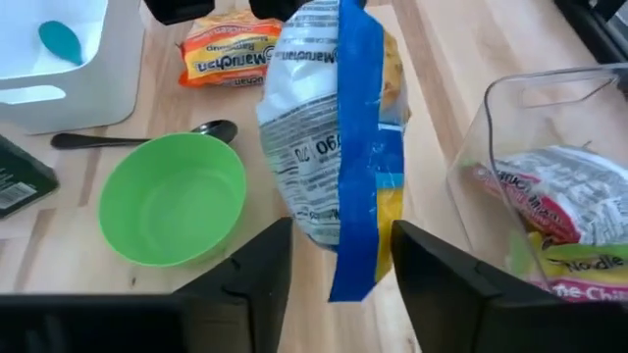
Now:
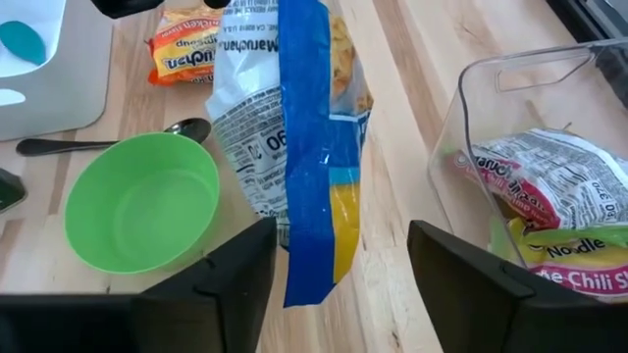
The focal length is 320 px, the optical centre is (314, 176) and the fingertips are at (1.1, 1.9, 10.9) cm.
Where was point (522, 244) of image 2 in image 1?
[542, 258]
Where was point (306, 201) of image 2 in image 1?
[356, 202]
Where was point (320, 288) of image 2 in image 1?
[363, 286]
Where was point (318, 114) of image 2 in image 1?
[370, 122]
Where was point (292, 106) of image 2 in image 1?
[347, 113]
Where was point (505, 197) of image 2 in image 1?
[524, 211]
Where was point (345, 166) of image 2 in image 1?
[391, 171]
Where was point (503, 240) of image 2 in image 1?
[523, 253]
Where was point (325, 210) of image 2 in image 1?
[371, 212]
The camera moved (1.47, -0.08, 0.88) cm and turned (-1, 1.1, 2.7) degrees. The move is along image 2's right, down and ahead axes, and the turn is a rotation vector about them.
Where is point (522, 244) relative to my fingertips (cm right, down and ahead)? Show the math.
In image 1: (542, 258)
Lens distortion: small, but the shift is too small to rely on once the turn is undone
Depth by eye ≈ 22.5 cm
Right of the camera ≈ 14.8 cm
Down from the camera ≈ 4.8 cm
From the fingertips = (right, down, depth) − fingertips = (14.8, 4.8, 22.5) − (1.1, 1.9, 10.9) = (13.7, 2.9, 11.6) cm
If I closed now, would that point be between the fingertips? no
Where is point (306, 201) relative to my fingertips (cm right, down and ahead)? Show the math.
In image 1: (356, 202)
Lens distortion: small
With the camera's turn undone = (356, 202) rotated by (1, -1.1, -2.7) degrees = (351, 194)
Parallax in x = 351 − 306 = 45 px
Pixels from centre = 351 − 314 = 37 px
Depth = (focal length × move right − pixels from centre × move ahead) ÷ parallax = (320 × 1.47 − 37 × 0.88) ÷ 45 = (470.4 − 32.56) ÷ 45 = 437.84 ÷ 45 = 9.7 cm
Right of the camera = (x − centre x) × depth ÷ focal length = (306 − 314) × 9.7 ÷ 320 = -0.2 cm
Down from the camera = (y − centre y) × depth ÷ focal length = (201 − 176) × 9.7 ÷ 320 = 0.8 cm
From the fingertips = (right, down, depth) − fingertips = (-0.2, 0.8, 9.7) − (1.1, 1.9, 10.9) = (-1.3, -1.1, -1.2) cm
If I closed now, would that point be between the fingertips? maybe
